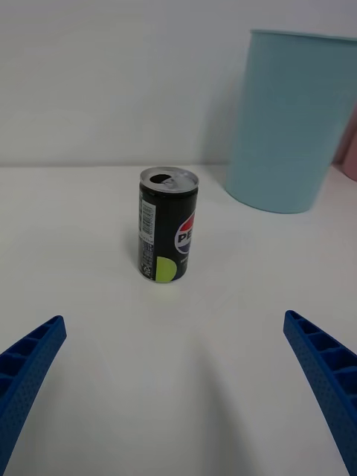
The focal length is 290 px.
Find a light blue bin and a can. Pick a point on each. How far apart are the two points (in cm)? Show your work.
Light blue bin: at (294, 106), depth ~ 35.3 cm
Can: at (166, 204), depth ~ 24.5 cm
Offset across the image ~ 20.0 cm
Depth offset = 35.3 - 24.5 = 10.8 cm
Distance = sqrt(offset across the image**2 + depth offset**2) = sqrt(20.0**2 + 10.8**2) = 22.7 cm
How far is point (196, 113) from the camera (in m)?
0.521
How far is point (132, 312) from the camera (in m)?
0.258
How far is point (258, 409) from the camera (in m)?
0.195
